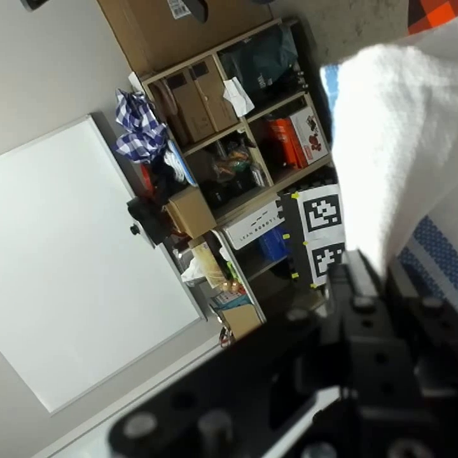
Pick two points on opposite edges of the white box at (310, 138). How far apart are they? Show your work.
Physical span ≈ 24.9 cm
Opposite edges: (299, 111), (318, 158)
Span in the image = √((318 − 299)² + (158 − 111)²) = 51 px
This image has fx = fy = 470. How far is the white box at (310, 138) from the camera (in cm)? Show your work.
Distance from the camera = focal length × physical span / span in the image = 470 × 24.9 / 51 = 229.5 cm
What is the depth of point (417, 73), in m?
0.160
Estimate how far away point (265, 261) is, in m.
2.244
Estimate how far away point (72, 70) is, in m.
1.810
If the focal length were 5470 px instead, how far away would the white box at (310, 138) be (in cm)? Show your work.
Distance from the camera = focal length × physical span / span in the image = 5470 × 24.9 / 51 = 2670.6 cm
